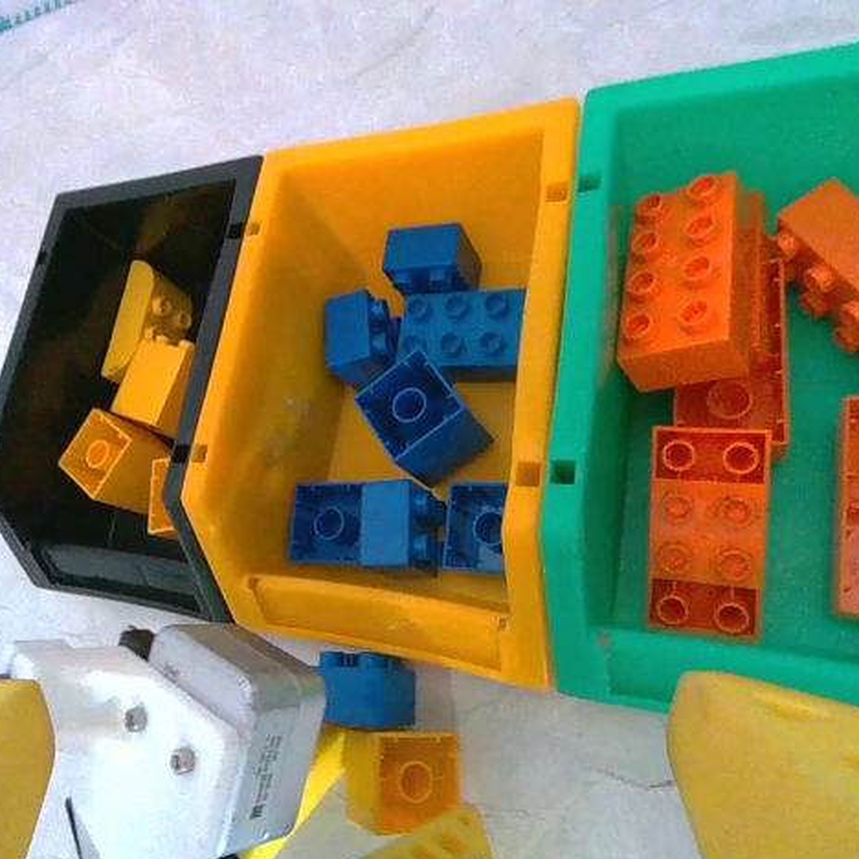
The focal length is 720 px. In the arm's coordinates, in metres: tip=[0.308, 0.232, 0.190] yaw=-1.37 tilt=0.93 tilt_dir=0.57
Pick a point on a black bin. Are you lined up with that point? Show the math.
Black bin: at (15, 485)
Where the gripper would land if lowered vertically: (590, 722)
Error right in the image ≈ -0.220 m
Error up in the image ≈ 0.099 m
Image right, in the arm's axes = (cos(yaw), sin(yaw)) = (cos(-1.37), sin(-1.37)) = (0.199, -0.980)
Image up, in the arm's axes = (-sin(yaw), cos(yaw)) = (0.980, 0.199)
Move = error right · image right + error up · image up = -0.220 · (0.199, -0.980) + 0.099 · (0.980, 0.199) = (0.053, 0.235) m
New position = tip + move = (0.308, 0.232) + (0.053, 0.235) = (0.361, 0.467) m
Distance to move = √(0.053² + 0.235²) = 0.241 m
Lined up (within 0.02 m)? 0.241 ≥ 0.02, so no
